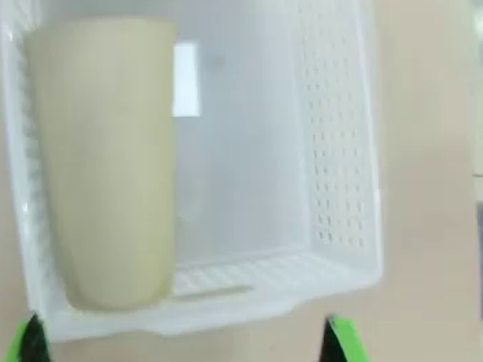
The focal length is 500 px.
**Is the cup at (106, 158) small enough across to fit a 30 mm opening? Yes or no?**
No

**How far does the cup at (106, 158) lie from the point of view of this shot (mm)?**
The cup at (106, 158) is at a depth of 248 mm.

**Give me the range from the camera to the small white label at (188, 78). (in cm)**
The estimated depth of the small white label at (188, 78) from the camera is 34.3 cm.

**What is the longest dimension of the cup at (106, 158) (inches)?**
The length of the cup at (106, 158) is about 6.1 in.

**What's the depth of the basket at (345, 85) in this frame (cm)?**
Seen from the camera, the basket at (345, 85) lies at a depth of 30.9 cm.

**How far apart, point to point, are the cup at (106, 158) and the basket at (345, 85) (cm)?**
Straight-line distance, the cup at (106, 158) to the basket at (345, 85): 16.4 cm.

